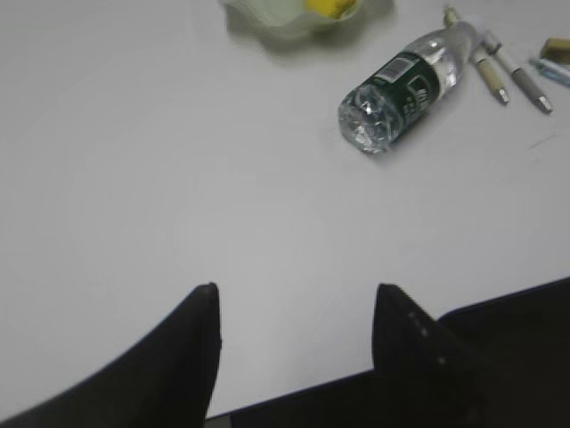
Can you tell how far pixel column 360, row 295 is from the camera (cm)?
Maybe 35 cm.

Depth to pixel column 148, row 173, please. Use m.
Roughly 0.43 m.

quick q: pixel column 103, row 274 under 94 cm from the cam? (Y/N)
Y

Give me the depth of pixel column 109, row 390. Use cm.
It's roughly 7 cm from the lens.

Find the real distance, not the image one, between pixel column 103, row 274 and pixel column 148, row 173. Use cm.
The distance is about 10 cm.

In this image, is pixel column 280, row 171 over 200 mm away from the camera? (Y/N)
Y

